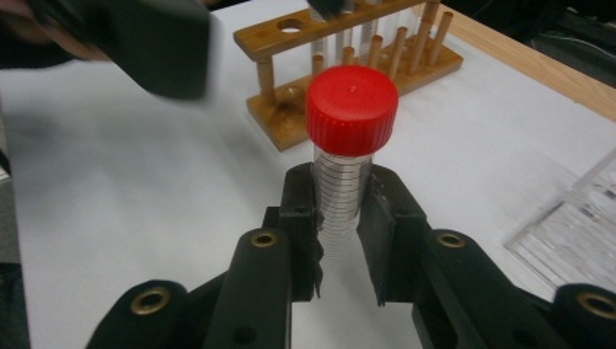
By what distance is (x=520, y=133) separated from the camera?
30.3cm

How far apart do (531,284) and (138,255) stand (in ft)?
0.90

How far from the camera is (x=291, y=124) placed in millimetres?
287

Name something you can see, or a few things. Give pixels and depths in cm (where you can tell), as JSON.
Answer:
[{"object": "clear graduated tube", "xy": [337, 191]}, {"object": "red screw cap", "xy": [352, 109], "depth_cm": 6.3}]

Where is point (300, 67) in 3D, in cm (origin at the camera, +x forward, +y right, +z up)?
(36.9, -0.9, 12.4)

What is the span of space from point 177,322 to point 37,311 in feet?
0.73

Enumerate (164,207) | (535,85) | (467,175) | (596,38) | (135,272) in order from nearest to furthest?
(135,272) → (164,207) → (467,175) → (535,85) → (596,38)

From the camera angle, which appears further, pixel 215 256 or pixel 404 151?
pixel 404 151

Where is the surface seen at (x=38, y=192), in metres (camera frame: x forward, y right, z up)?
(0.260, -0.223, -0.016)

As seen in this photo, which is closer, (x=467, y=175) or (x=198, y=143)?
(x=467, y=175)

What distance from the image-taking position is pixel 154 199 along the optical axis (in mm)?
255

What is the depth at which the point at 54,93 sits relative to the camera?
1.112ft

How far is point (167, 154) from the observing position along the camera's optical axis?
11.23 inches

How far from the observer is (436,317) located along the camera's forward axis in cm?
7.0

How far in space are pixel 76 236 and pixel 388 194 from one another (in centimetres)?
25.2

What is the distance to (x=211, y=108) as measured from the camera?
12.74 inches

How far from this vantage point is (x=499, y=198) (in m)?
0.26

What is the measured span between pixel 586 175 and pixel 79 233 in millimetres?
341
